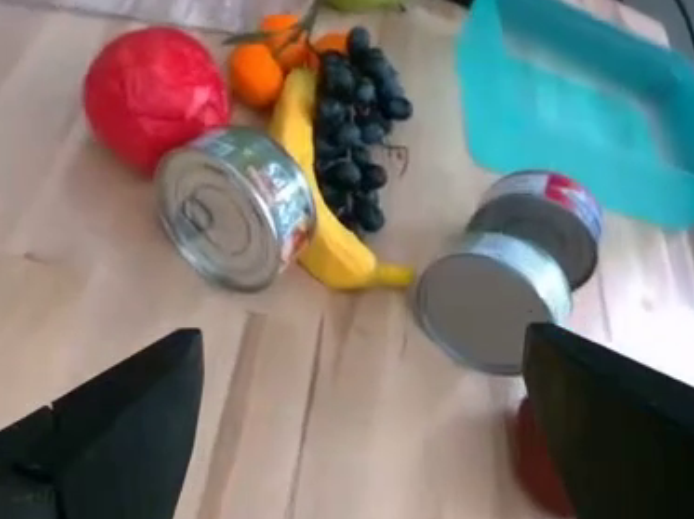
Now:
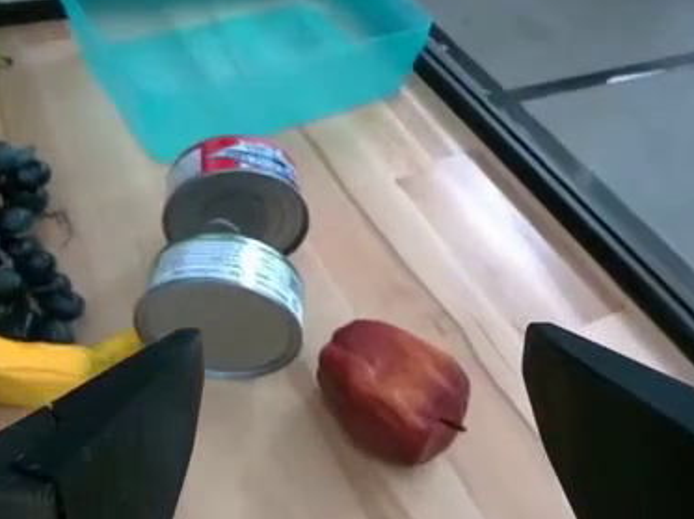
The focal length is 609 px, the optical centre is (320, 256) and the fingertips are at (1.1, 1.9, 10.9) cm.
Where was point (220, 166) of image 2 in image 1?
[559, 200]
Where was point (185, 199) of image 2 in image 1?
[508, 205]
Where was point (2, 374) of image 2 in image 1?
[321, 237]
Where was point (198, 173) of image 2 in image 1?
[539, 194]
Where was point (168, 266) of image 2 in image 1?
[490, 246]
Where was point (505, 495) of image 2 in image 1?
out of view
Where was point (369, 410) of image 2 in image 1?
[539, 453]
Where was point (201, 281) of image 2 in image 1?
[514, 273]
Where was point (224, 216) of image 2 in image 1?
[524, 235]
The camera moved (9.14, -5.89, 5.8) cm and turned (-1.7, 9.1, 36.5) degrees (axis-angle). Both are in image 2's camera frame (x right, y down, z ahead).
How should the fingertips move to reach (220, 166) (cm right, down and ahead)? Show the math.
Same point in image 1: (559, 200)
Lens distortion: small
With the camera's turn undone = (559, 200) rotated by (1.7, -9.1, -36.5) degrees = (379, 88)
Disparity in x = 379 - 220 = 159 px
Pixels from centre = 379 - 320 = 59 px
Depth = (focal length · move right - pixels from centre · move ahead) / disparity = (609 · 9.14 - 59 · 5.8) / 159 = (5566.26 - 342.2) / 159 = 5224.06 / 159 = 32.9 cm
Right of the camera = (x - centre x) · depth / focal length = (220 - 320) · 32.9 / 609 = -5.4 cm
Down from the camera = (y - centre y) · depth / focal length = (166 - 256) · 32.9 / 609 = -4.9 cm
From the fingertips = (right, down, depth) - fingertips = (-5.4, -4.9, 32.9) - (1.1, 1.9, 10.9) = (-6.5, -6.8, 22.0) cm
Would the fingertips close on that exact spot? no
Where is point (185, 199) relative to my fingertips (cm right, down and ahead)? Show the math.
Same point in image 1: (508, 205)
Lens distortion: small
With the camera's turn undone = (508, 205) rotated by (1.7, -9.1, -36.5) degrees = (343, 119)
Disparity in x = 343 - 185 = 158 px
Pixels from centre = 343 - 320 = 23 px
Depth = (focal length · move right - pixels from centre · move ahead) / disparity = (609 · 9.14 - 23 · 5.8) / 158 = (5566.26 - 133.4) / 158 = 5432.86 / 158 = 34.4 cm
Right of the camera = (x - centre x) · depth / focal length = (185 - 320) · 34.4 / 609 = -7.6 cm
Down from the camera = (y - centre y) · depth / focal length = (199 - 256) · 34.4 / 609 = -3.2 cm
From the fingertips = (right, down, depth) - fingertips = (-7.6, -3.2, 34.4) - (1.1, 1.9, 10.9) = (-8.7, -5.1, 23.5) cm
Would the fingertips close on that exact spot? no
